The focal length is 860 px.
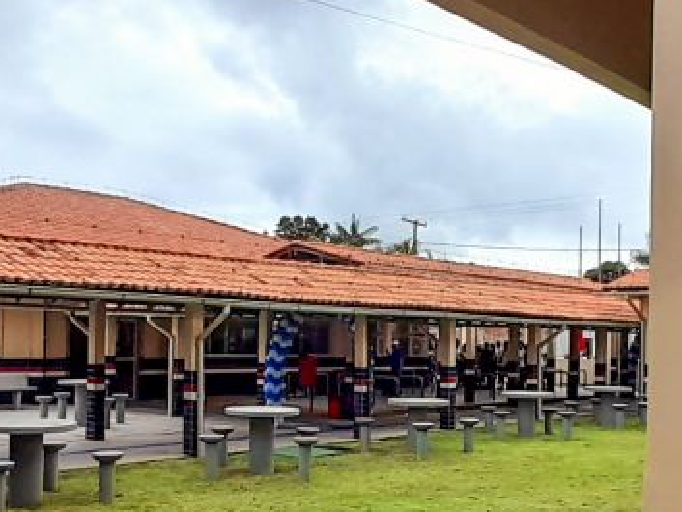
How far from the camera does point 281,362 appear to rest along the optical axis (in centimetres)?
1586

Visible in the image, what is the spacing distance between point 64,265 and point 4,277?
52.8 inches

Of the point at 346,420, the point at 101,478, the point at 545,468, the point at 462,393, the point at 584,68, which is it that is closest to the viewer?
the point at 584,68

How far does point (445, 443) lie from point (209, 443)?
4.69 metres

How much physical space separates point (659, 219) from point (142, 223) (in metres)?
28.8

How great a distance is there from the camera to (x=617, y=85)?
3.94m

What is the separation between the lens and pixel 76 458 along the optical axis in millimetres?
12573

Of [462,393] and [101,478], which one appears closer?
[101,478]

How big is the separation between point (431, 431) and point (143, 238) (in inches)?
521

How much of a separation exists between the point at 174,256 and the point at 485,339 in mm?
20276

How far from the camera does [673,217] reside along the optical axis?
1282 mm

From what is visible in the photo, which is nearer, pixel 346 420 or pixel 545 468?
pixel 545 468

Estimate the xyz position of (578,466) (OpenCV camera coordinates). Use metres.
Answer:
(3.39, 3.01, 11.76)

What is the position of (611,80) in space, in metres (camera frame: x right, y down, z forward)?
(1.23, -0.80, 3.82)

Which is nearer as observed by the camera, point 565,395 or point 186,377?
point 186,377

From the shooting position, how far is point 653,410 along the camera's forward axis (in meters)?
1.24

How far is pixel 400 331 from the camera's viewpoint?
24.7 metres

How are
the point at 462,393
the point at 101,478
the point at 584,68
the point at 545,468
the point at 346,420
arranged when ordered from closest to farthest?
the point at 584,68, the point at 101,478, the point at 545,468, the point at 346,420, the point at 462,393

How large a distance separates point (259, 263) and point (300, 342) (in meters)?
6.51

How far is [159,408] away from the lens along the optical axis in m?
19.8

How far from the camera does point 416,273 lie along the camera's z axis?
861 inches

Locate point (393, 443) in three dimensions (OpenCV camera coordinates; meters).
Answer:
(0.89, 3.13, 14.21)

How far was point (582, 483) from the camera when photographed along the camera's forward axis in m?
10.4
